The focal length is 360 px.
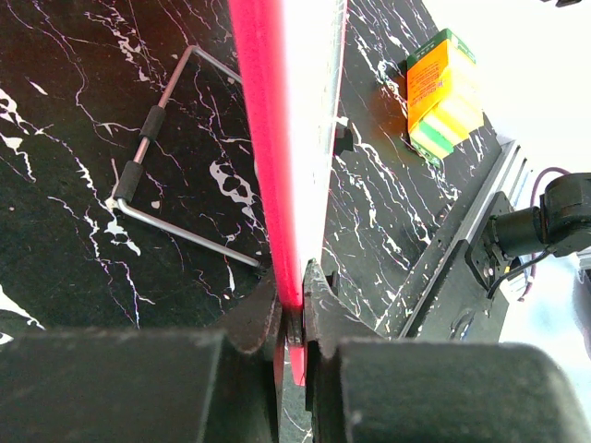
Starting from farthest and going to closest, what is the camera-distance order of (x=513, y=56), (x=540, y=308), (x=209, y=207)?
(x=513, y=56)
(x=540, y=308)
(x=209, y=207)

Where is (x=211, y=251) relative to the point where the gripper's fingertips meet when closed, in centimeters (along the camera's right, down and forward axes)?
(-5.7, -0.1, 10.2)

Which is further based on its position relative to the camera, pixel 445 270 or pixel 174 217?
pixel 445 270

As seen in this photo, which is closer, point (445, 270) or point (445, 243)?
point (445, 270)

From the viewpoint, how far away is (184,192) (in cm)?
25.1

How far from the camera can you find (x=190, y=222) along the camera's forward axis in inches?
9.75

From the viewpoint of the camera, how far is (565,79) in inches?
24.22

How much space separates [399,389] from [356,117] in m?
0.403

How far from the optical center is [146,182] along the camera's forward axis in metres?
0.236

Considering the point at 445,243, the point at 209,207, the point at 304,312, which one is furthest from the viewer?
the point at 445,243

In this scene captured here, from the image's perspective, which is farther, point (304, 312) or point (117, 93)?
point (117, 93)

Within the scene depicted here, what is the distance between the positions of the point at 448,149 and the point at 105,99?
41.4cm

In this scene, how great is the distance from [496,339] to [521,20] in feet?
1.748

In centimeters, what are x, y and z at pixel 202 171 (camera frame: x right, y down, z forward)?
(-6.9, -4.0, 26.5)

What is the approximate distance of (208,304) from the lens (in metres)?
0.240

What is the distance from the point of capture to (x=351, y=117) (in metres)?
0.400

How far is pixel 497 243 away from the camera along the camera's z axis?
1.651ft

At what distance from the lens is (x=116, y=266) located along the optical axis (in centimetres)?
21.2

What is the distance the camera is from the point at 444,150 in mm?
484

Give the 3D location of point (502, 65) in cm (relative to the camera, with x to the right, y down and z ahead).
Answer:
(37.8, -29.2, 65.4)

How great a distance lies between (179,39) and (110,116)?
9.7 centimetres

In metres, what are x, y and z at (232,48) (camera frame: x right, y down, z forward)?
(-0.057, -0.157, 0.318)

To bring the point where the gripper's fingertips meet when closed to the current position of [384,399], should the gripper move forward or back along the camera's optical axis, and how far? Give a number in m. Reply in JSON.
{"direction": "back", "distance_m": 0.115}

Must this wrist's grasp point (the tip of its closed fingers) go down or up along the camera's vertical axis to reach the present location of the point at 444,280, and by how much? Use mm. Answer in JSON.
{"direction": "down", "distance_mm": 45}

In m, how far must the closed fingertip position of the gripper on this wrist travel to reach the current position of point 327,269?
0.169

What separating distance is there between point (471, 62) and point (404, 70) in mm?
88
